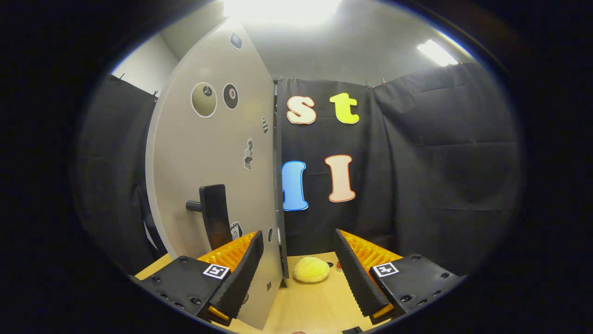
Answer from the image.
**Question:** Say whether the fuzzy yellow shoe seen at (x=311, y=269) is located less than 0.24 m from the camera that shot this. (yes/no)
**Answer:** No.

**Question:** For this image, determine the depth of point (x=429, y=176). (Unit: metres)
**Answer:** Approx. 0.675 m.

**Question:** Find the depth of point (x=319, y=255). (Unit: metres)
**Answer:** Approx. 0.813 m.

**Question:** From the camera, how far is point (x=358, y=229) in metres?
**Answer:** Approx. 0.890 m.

**Question:** Does the camera see point (x=382, y=265) at a greater distance than point (x=302, y=166)? (yes/no)
**Answer:** No.

